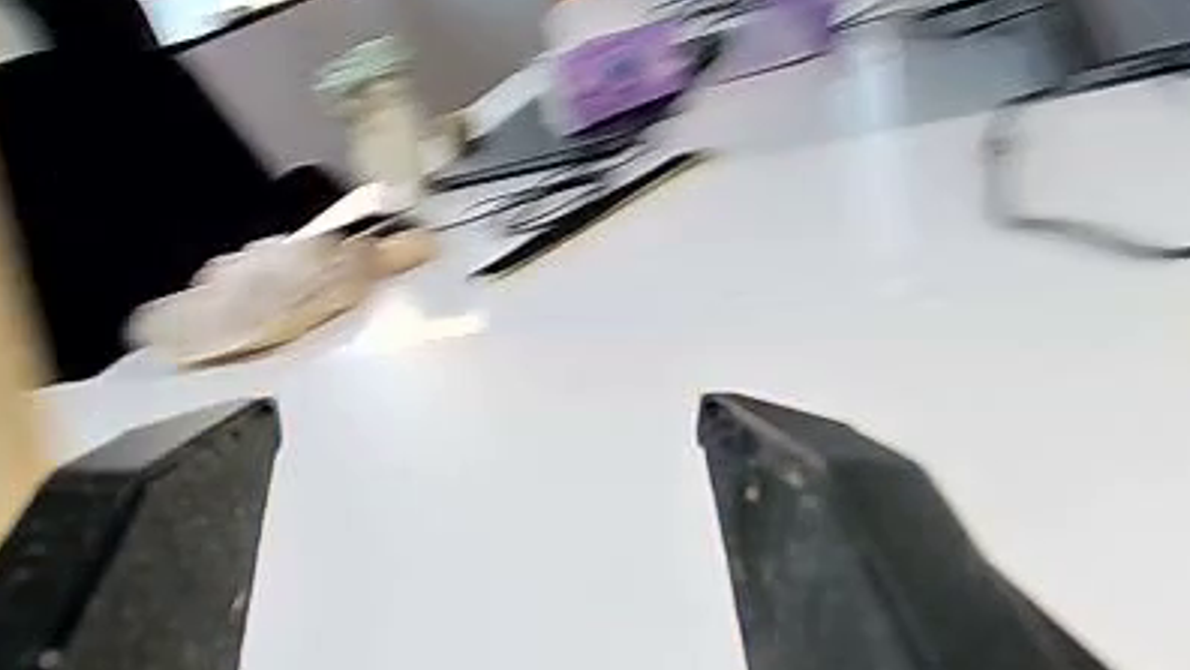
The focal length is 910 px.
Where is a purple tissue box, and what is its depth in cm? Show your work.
Pixel: (620, 73)
Edges: (553, 97), (680, 49)
Span in the image = √((680 - 553)² + (97 - 49)²) = 136 px
True span ≈ 12.3 cm
Distance from the camera = focal length · true span / span in the image = 910 · 12.3 / 136 = 82.3 cm
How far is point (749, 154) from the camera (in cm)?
69.5
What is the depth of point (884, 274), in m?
0.466
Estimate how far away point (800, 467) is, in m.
0.075
